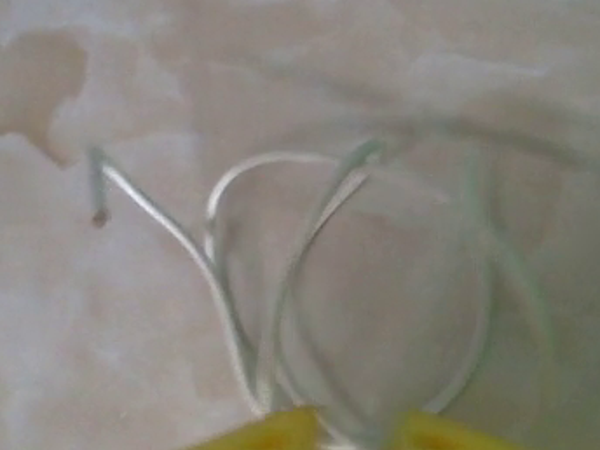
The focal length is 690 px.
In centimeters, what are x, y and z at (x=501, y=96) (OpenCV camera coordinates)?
(3.1, -2.0, 10.3)

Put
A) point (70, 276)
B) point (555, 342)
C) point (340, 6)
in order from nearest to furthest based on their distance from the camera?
1. point (555, 342)
2. point (340, 6)
3. point (70, 276)

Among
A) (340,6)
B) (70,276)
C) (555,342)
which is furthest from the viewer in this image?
(70,276)

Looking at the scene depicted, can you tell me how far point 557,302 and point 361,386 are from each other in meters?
0.033

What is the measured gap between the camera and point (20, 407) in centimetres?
14.1

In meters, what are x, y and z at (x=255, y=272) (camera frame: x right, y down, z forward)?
(-0.007, 0.008, 0.119)

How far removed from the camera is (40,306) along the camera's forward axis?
141 millimetres

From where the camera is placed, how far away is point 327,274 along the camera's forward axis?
0.372ft

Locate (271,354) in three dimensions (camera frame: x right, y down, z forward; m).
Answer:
(-0.005, 0.021, 0.116)

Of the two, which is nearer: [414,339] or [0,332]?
[414,339]

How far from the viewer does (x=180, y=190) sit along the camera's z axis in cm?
12.8

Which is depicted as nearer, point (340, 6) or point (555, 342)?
point (555, 342)

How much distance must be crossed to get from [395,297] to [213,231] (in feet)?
0.118

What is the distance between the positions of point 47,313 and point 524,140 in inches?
3.81

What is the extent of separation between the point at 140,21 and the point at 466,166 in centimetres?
7.3

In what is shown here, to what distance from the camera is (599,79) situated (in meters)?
0.096

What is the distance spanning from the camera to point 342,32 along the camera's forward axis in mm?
116

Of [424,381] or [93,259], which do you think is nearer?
[424,381]

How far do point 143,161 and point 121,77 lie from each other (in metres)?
0.019

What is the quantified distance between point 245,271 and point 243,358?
15mm

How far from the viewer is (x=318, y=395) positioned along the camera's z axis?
0.367ft

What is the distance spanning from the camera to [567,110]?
9.8cm

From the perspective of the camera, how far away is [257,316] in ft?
0.388
